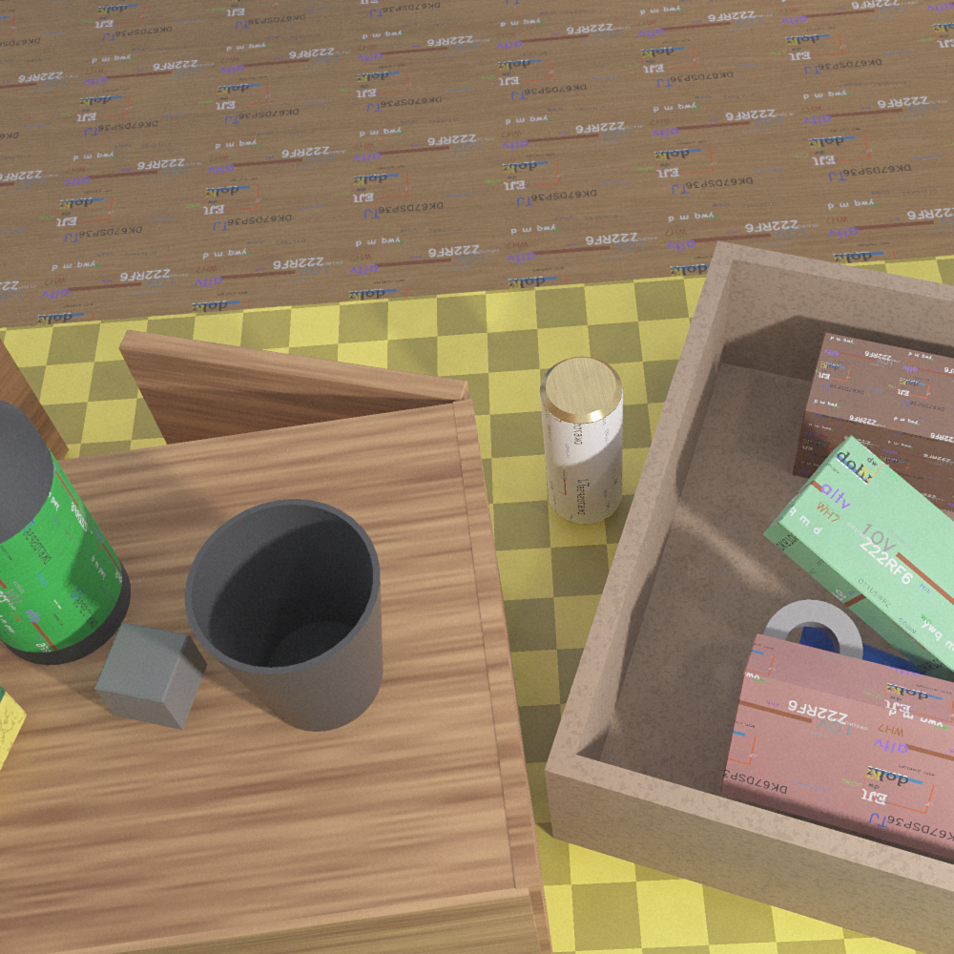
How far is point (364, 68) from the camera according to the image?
7.387ft

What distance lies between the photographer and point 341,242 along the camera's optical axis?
6.708 feet

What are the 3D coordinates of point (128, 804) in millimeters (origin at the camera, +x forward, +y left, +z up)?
(632, 163, -153)

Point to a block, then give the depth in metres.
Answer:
(151, 675), 0.628 metres

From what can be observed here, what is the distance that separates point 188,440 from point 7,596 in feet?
0.841

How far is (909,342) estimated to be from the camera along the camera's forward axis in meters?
0.937

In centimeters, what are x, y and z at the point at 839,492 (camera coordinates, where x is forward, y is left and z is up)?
(80.0, -21.4, -0.9)

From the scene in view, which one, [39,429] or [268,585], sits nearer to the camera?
[268,585]

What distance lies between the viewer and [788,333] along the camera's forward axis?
0.971 m

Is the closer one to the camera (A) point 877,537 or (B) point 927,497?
(A) point 877,537

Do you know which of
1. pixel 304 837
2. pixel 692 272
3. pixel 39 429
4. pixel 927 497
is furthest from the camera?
pixel 692 272

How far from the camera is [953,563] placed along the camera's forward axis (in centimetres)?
79.5

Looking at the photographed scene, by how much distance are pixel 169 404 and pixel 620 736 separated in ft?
1.164

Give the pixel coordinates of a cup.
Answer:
[293, 610]

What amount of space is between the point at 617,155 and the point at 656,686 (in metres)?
1.365

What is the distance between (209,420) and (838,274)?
42.8cm

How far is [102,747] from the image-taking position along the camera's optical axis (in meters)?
0.649

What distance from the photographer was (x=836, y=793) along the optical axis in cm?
75.5

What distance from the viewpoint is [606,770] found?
0.739m
